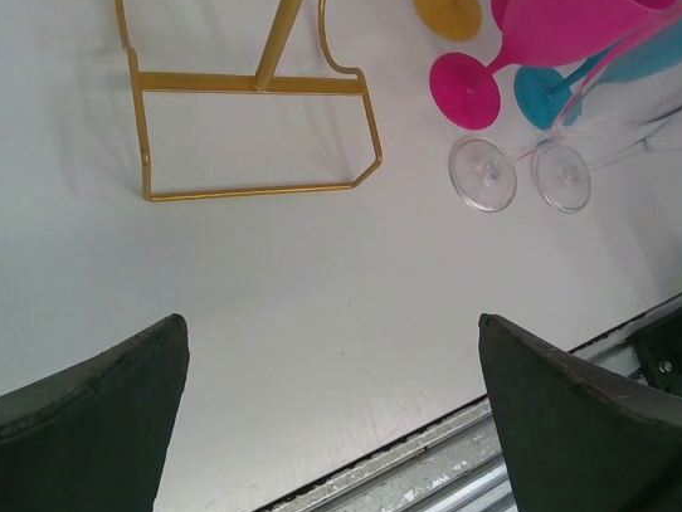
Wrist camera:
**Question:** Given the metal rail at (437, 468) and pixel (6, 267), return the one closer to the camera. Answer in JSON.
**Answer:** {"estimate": "pixel (6, 267)"}

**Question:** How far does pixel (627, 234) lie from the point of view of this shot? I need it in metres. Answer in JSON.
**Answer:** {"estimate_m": 0.479}

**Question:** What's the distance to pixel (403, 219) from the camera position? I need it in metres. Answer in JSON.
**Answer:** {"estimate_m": 0.384}

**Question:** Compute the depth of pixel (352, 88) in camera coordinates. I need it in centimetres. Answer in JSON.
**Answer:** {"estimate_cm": 33.6}

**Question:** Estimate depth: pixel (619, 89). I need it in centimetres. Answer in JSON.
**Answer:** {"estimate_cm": 28.4}

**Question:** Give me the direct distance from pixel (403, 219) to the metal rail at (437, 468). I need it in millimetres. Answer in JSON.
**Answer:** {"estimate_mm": 186}

